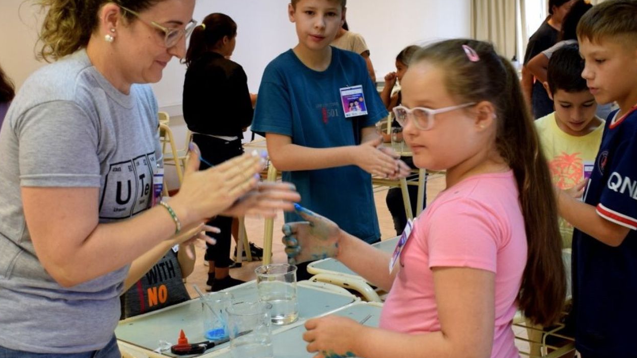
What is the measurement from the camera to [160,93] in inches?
292

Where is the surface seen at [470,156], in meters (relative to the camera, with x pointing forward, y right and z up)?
(1.32, 0.27, 0.04)

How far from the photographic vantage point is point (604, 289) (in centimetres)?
186

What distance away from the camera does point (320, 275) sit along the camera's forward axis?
8.14 feet

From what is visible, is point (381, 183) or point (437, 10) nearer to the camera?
point (381, 183)

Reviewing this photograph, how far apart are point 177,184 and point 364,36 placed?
3.90 m

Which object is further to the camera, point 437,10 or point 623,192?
point 437,10

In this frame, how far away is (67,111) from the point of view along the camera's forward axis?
3.87 feet

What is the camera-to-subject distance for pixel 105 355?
1.42 meters

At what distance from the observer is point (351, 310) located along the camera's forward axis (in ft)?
6.80

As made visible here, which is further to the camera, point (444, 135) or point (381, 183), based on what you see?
point (381, 183)

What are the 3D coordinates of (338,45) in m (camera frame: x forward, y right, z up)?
(5.47, 0.14, 0.98)

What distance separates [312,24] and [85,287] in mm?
1345

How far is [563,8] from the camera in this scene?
5.78 metres

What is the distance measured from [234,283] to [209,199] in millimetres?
3580

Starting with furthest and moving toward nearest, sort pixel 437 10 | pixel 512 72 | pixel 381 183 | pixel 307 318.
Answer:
pixel 437 10 > pixel 381 183 > pixel 307 318 > pixel 512 72

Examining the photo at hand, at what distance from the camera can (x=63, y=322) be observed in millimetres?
1270

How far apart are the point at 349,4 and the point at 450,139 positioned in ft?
29.2

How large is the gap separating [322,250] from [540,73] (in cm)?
387

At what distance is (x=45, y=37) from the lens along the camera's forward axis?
1.38 meters

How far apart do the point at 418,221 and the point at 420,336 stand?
20 centimetres

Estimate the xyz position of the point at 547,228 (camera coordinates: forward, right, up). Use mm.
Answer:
(1352, 413, -90)

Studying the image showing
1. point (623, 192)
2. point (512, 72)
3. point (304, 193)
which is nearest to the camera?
point (512, 72)
